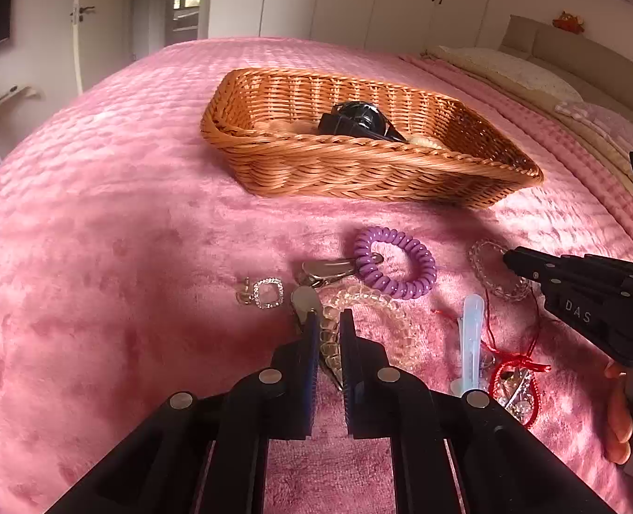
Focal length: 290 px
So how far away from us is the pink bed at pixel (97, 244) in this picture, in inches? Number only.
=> 5.8
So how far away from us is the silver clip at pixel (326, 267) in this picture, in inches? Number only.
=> 6.3
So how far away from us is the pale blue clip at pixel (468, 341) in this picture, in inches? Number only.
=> 5.2
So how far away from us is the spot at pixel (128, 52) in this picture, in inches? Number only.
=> 81.1
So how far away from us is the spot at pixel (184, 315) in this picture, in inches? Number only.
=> 5.1
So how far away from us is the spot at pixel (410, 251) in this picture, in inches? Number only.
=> 7.1
